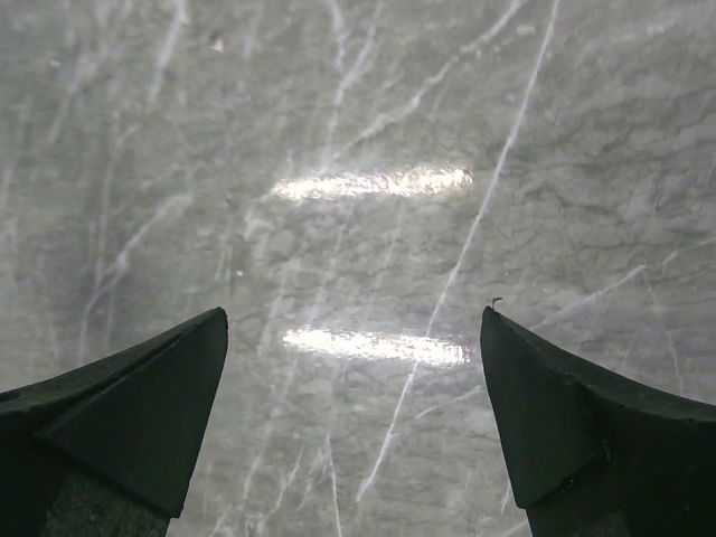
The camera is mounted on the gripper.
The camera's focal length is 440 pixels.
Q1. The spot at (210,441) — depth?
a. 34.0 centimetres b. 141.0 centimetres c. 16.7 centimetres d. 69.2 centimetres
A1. a.

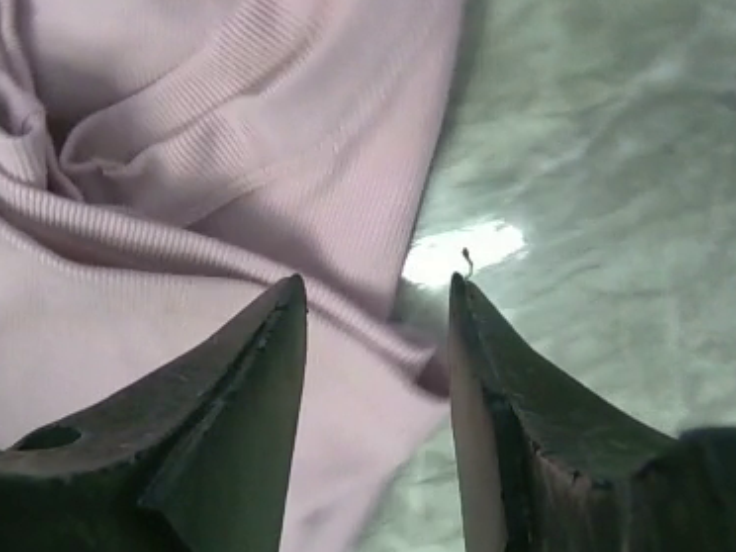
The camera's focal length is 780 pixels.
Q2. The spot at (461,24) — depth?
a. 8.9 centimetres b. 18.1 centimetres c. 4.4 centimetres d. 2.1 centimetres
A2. b.

